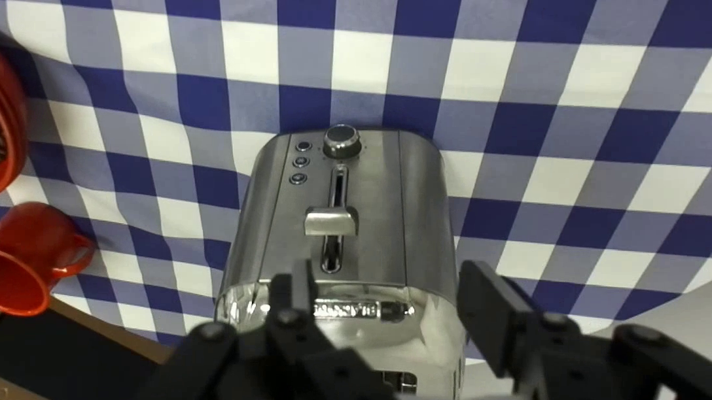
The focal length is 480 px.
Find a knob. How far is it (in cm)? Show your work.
Location: (341, 142)
Edges: (323, 141), (360, 141)
Span in the image = 360 - 323 = 37 px
Actual span ~ 2.5 cm
Distance from the camera = focal length * actual span / span in the image = 480 * 2.5 / 37 = 32.4 cm
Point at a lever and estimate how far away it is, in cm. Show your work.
Location: (331, 223)
Edges: (304, 221), (355, 221)
Span in the image = 355 - 304 = 51 px
Actual span ~ 2.8 cm
Distance from the camera = focal length * actual span / span in the image = 480 * 2.8 / 51 = 26.4 cm
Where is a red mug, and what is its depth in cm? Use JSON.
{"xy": [35, 228], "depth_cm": 46.0}
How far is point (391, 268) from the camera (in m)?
0.254
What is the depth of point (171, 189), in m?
0.450
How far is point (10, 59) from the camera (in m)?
0.389
